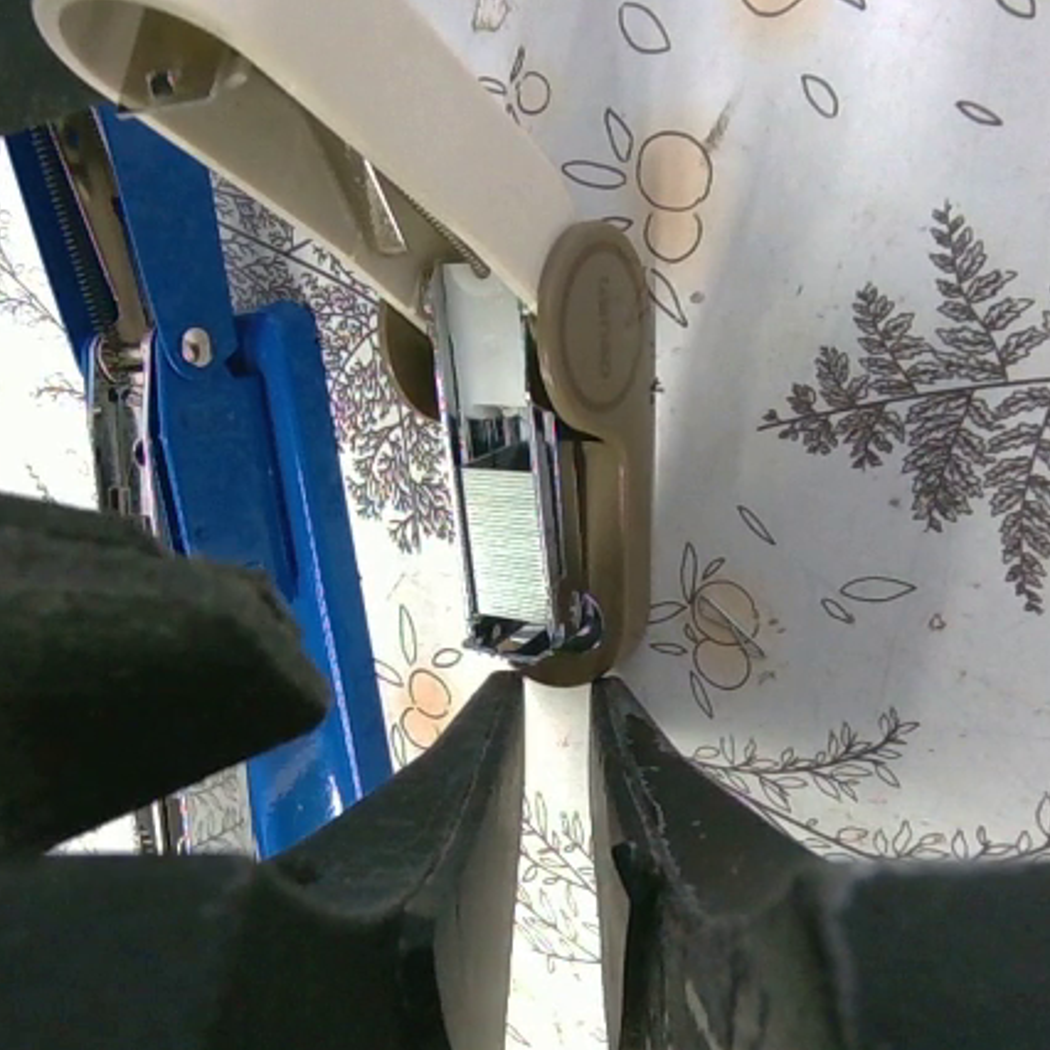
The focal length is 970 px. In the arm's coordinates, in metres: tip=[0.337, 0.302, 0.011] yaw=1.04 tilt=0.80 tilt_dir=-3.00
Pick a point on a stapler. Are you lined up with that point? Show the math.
Stapler: pixel (319, 94)
Going straight down, the gripper lands at: (580, 686)
Offset right in the picture ≈ 0.012 m, after correcting for the viewing angle (in raw pixels, the point is left of the landing spot)
Offset up in the picture ≈ 0.075 m
Picture right, in the arm's axes = (cos(yaw), sin(yaw)) = (cos(1.04), sin(1.04)) = (0.506, 0.862)
Picture up, in the arm's axes = (-sin(yaw), cos(yaw)) = (-0.862, 0.506)
Move = offset right * picture right + offset up * picture up = 0.012 * (0.506, 0.862) + 0.075 * (-0.862, 0.506) = (-0.059, 0.048) m
Goal = tip + move = (0.337, 0.302) + (-0.059, 0.048) = (0.278, 0.350) m
Length of the move = sqrt((-0.059)^2 + 0.048^2) = 0.076 m
Lined up (within 0.02 m)? 0.076 >= 0.02, so no
